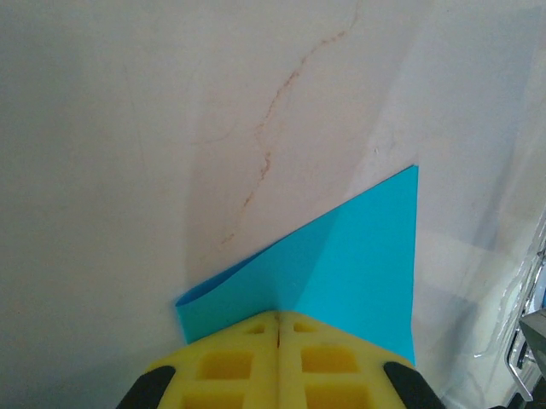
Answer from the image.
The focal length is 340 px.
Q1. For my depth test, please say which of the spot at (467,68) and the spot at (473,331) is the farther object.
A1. the spot at (473,331)

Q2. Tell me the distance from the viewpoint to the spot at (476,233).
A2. 0.185 m

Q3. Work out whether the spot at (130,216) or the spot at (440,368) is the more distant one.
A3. the spot at (440,368)

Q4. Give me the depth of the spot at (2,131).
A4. 0.046 m

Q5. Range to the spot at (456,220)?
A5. 0.161 m

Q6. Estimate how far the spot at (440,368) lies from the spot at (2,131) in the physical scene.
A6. 0.237 m

